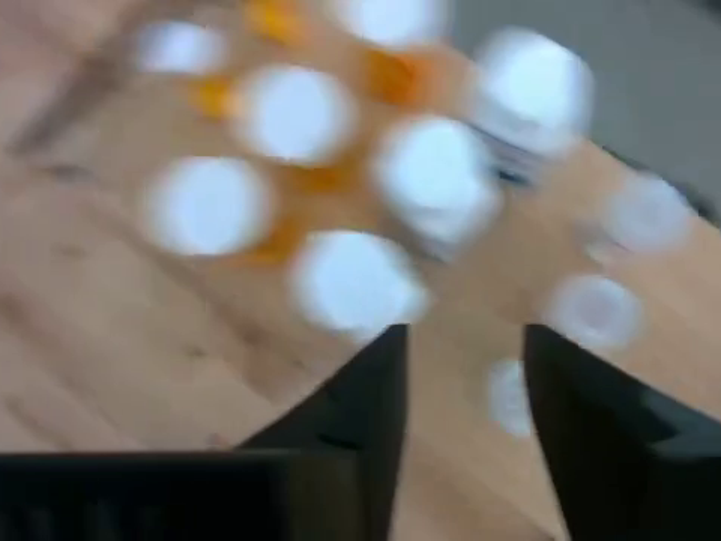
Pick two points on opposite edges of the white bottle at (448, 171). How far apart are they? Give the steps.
Physical span: about 4.6 cm
Opposite edges: (395, 214), (482, 145)
Span in the image = sqrt((482 - 395)^2 + (214 - 145)^2) = 111 px
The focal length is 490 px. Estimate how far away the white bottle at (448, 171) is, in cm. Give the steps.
Distance = focal length * physical span / span in the image = 490 * 4.6 / 111 = 20.3 cm
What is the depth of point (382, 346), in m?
0.09
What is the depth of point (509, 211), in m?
0.28
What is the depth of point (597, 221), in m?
0.28
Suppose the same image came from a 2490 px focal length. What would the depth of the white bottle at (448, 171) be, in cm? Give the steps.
Distance = focal length * physical span / span in the image = 2490 * 4.6 / 111 = 103.2 cm
